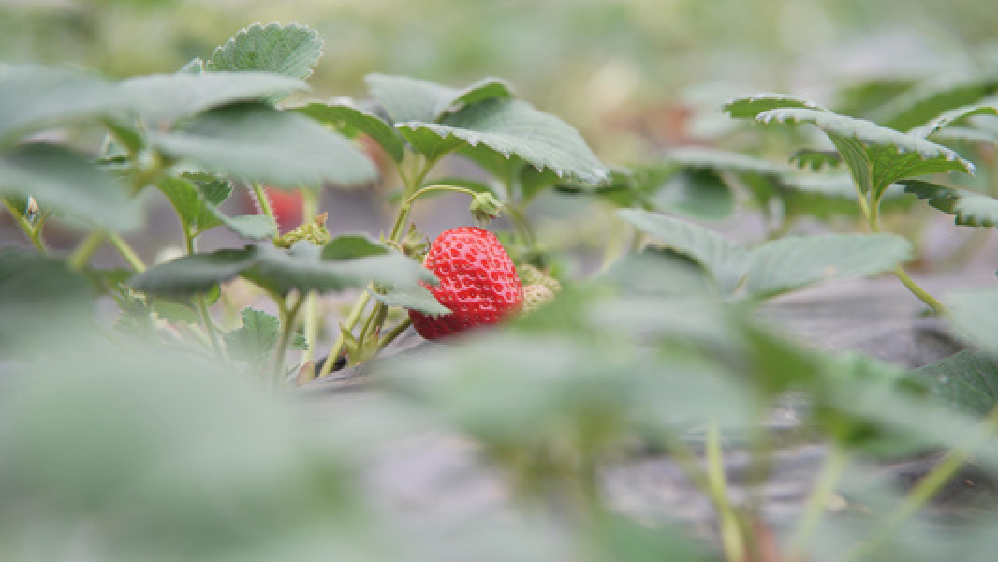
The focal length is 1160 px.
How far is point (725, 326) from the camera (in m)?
0.24
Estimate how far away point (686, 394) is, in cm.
23.0
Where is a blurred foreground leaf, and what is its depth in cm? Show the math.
Position in the image: (266, 148)
Edges: (150, 133), (373, 165)
Apparent size = √((373 - 150)² + (165 - 133)²) = 225 px
Physical size ≈ 5.5 cm
Depth = focal length × physical size / apparent size = 1160 × 5.5 / 225 = 28.4 cm
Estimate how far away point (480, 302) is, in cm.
37.6
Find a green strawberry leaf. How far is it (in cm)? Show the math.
Position in the image: (276, 272)
Edges: (130, 283), (429, 272)
Apparent size = √((429 - 130)² + (283 - 272)²) = 299 px
Physical size ≈ 7.8 cm
Depth = focal length × physical size / apparent size = 1160 × 7.8 / 299 = 30.3 cm
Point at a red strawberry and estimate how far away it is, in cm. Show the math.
Position in the image: (469, 283)
Edges: (444, 336), (491, 233)
Apparent size = √((491 - 444)² + (336 - 233)²) = 113 px
Physical size ≈ 3.7 cm
Depth = focal length × physical size / apparent size = 1160 × 3.7 / 113 = 38.0 cm
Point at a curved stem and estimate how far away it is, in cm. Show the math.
Position in the image: (899, 268)
Edges: (856, 188), (942, 315)
Apparent size = √((942 - 856)² + (315 - 188)²) = 153 px
Physical size ≈ 5.0 cm
Depth = focal length × physical size / apparent size = 1160 × 5.0 / 153 = 37.9 cm
